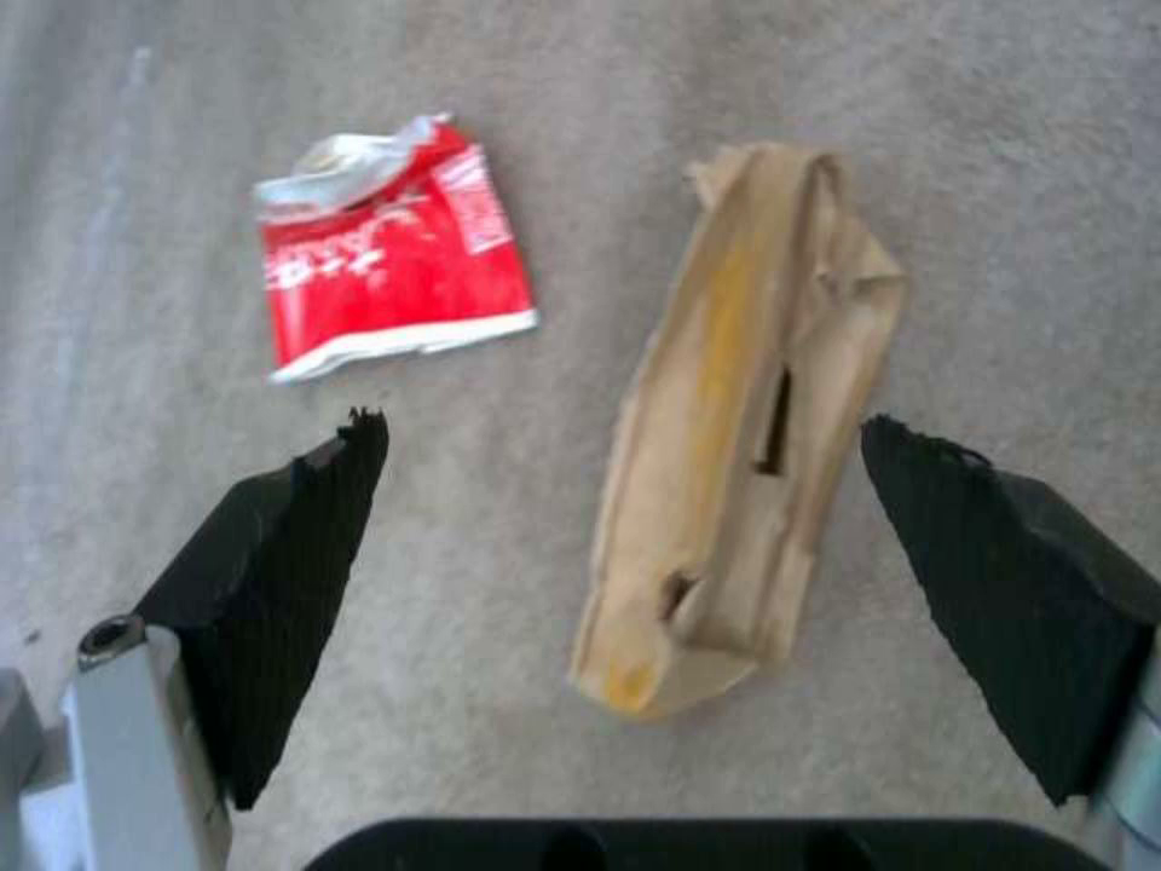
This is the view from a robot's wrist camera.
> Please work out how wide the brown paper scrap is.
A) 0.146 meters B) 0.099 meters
B
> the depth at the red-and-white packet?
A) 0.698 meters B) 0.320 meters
B
